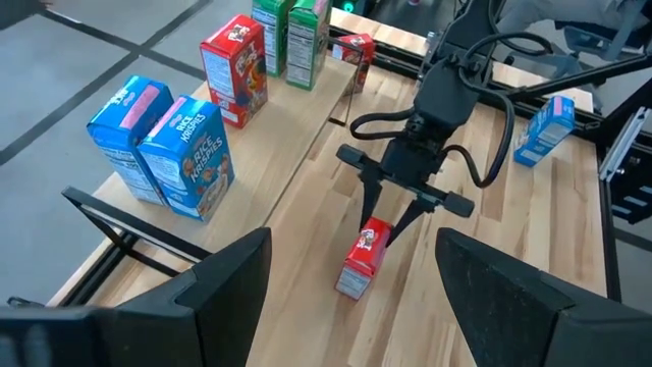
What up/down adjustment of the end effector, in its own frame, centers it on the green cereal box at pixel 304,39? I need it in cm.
Up 9.0cm

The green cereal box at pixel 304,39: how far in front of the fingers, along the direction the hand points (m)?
0.389m

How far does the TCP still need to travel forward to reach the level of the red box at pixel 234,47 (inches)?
11.8in

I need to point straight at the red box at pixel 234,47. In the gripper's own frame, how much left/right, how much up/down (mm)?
Left 115mm; up 76mm

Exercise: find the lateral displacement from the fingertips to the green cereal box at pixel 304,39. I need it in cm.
Left 4.4cm

